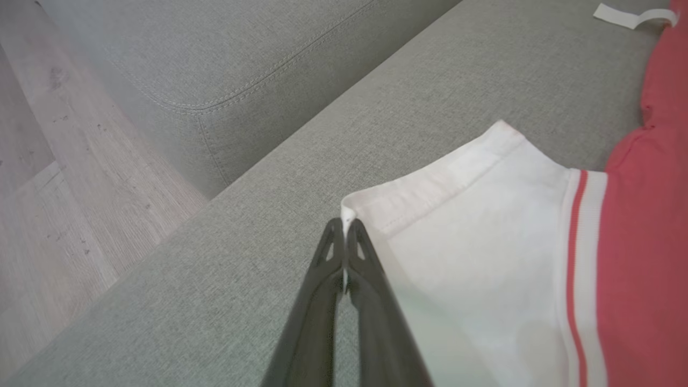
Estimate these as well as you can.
[request] Let me know the depth of the white sleeve at pixel (484, 241). Reply in plain English.
[reply] I'd estimate 13.7 cm.
[request] From where the camera sits, does the spot at pixel (324, 97) lie nearer than the spot at pixel (176, 278)?
[reply] No.
[request] Quick one: the spot at pixel (129, 302) nearer the lens than the spot at pixel (78, 129)?
[reply] Yes.
[request] Compute the depth of the spot at pixel (529, 272) in camera coordinates. Reply in plain English.
[reply] 12.7 cm or so.
